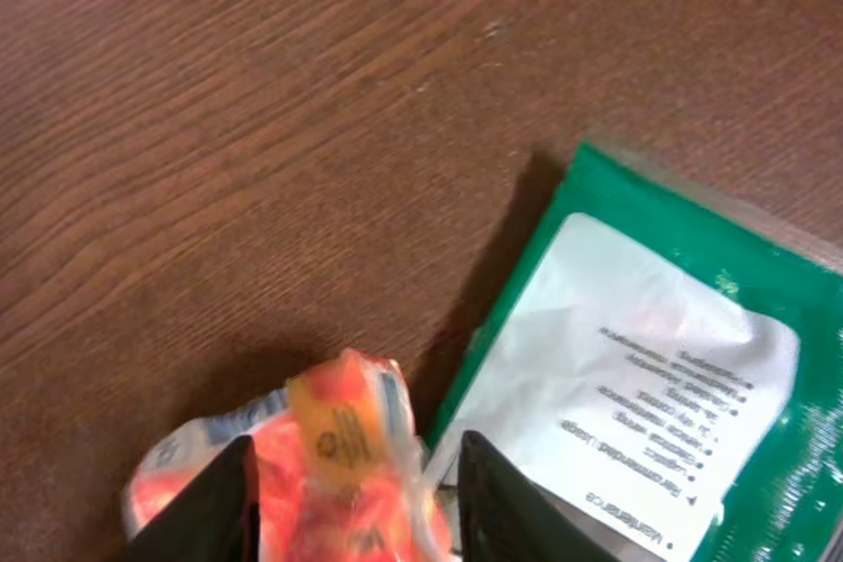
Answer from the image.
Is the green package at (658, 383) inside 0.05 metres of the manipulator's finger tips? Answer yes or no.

No.

